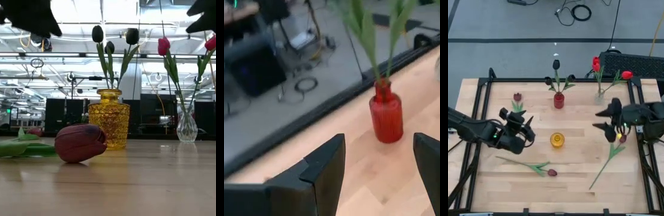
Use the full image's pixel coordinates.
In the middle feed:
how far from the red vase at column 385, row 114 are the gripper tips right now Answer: 23.2 centimetres.
